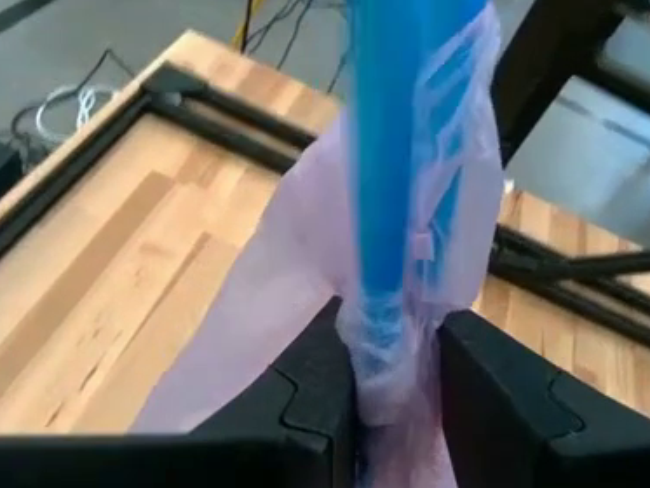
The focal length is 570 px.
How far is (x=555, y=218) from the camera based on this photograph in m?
0.796

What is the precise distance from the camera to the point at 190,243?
59.9 centimetres

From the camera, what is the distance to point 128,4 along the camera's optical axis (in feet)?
6.838

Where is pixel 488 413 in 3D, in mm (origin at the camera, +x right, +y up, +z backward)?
(22, -22, -73)

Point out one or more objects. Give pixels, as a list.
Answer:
- blue drawstring [413, 68]

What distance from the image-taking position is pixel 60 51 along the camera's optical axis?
182.9 cm

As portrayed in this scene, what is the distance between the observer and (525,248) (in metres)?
0.709

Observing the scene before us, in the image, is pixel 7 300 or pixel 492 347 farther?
pixel 7 300

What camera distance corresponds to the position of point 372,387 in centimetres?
8.4

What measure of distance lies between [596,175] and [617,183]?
95mm

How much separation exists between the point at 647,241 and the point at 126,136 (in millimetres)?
2037

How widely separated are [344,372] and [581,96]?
114.50 inches

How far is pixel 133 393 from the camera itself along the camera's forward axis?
493 mm

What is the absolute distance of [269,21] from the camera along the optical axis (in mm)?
2182

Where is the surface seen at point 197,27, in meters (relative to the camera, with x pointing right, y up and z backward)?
(-0.475, 0.814, -2.116)

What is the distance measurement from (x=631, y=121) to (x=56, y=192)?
274.0 cm

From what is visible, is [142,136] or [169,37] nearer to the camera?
[142,136]

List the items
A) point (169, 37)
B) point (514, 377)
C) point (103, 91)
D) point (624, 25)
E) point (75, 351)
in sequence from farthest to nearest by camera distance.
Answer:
1. point (169, 37)
2. point (103, 91)
3. point (624, 25)
4. point (75, 351)
5. point (514, 377)
